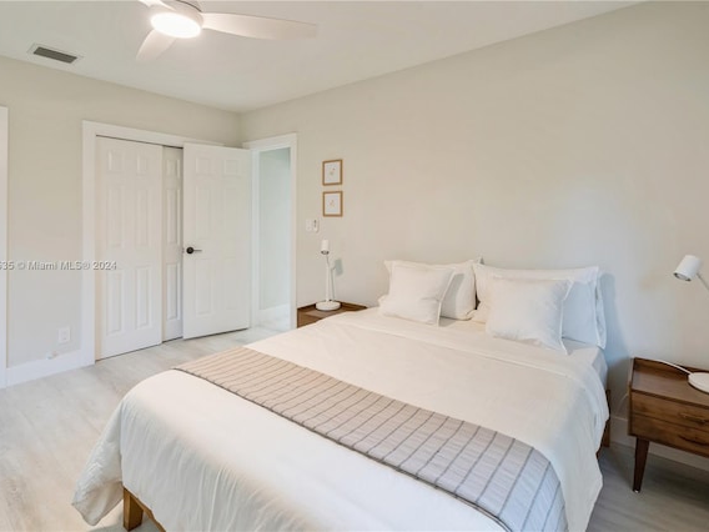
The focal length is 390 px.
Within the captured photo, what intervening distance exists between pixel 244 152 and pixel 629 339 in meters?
3.84

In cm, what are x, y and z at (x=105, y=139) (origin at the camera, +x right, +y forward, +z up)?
(-217, 338, 111)

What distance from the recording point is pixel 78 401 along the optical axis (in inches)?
106

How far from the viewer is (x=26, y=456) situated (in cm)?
206

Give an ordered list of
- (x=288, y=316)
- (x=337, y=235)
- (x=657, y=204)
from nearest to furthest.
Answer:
1. (x=657, y=204)
2. (x=337, y=235)
3. (x=288, y=316)

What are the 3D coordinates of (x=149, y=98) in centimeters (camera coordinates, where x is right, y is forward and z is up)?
(-193, 364, 158)

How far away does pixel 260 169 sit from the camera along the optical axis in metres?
4.57

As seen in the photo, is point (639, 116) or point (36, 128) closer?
point (639, 116)

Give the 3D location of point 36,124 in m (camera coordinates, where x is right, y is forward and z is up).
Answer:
(-2.46, 2.99, 1.10)

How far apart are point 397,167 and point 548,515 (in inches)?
100

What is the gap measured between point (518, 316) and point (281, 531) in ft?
5.26

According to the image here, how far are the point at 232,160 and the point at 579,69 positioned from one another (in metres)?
3.26

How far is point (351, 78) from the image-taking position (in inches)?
126

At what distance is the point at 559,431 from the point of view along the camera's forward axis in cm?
125

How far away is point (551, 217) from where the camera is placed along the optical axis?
2414 mm

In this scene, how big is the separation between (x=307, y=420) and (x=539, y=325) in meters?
1.37

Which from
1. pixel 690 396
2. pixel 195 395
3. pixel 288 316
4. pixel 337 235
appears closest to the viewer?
pixel 195 395

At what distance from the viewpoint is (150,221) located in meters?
3.71

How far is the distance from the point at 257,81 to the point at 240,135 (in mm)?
1205

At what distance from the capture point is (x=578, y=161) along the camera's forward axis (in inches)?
90.9

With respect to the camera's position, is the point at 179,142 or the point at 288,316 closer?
the point at 179,142

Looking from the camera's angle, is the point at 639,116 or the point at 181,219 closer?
the point at 639,116

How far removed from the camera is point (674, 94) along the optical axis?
203 cm
